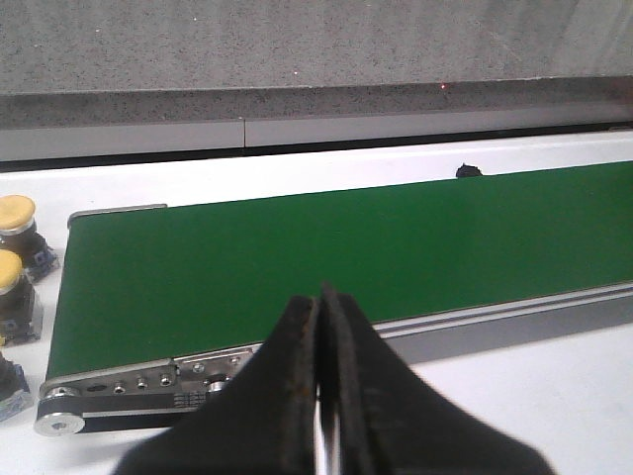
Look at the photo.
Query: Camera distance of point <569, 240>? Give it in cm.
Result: Depth: 42.5 centimetres.
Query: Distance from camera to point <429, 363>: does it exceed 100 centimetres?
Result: No.
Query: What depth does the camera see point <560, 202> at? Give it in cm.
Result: Around 46.5 centimetres.
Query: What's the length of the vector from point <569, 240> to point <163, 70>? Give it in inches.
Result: 17.5 inches or so.
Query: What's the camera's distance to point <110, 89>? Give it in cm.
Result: Somewhere near 50.2 centimetres.
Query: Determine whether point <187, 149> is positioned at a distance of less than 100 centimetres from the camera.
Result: Yes.
